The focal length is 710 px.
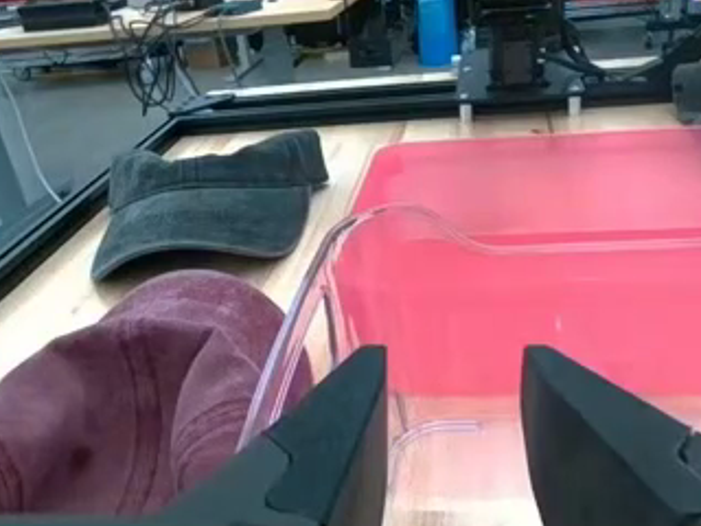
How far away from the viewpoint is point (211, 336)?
0.332m

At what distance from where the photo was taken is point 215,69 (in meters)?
3.431

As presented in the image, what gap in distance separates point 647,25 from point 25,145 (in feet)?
9.218

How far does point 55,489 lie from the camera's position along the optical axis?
290 mm

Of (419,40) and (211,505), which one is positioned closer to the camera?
(211,505)

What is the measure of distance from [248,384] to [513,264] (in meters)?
0.122

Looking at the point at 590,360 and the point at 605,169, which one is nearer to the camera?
the point at 590,360

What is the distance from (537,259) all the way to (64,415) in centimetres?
20.9

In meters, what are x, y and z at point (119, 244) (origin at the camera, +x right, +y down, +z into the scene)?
(-0.158, -0.013, 0.497)

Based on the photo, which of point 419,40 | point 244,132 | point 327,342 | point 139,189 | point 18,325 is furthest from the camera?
point 419,40

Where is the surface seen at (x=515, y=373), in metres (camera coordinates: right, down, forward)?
(0.078, 0.052, 0.331)

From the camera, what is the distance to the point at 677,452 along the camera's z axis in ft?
0.220

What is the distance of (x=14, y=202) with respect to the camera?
2.545 m

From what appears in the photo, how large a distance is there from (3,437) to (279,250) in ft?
0.771

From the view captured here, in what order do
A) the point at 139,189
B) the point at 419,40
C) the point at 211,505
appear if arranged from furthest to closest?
1. the point at 419,40
2. the point at 139,189
3. the point at 211,505

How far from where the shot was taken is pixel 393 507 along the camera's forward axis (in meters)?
0.288

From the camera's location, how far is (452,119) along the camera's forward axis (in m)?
0.743

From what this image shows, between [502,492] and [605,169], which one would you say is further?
[605,169]

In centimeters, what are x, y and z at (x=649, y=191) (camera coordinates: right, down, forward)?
(17.6, -4.2, 40.5)

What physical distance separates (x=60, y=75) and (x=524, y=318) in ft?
13.161

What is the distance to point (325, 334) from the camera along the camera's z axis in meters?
0.397

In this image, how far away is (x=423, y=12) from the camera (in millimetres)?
3314
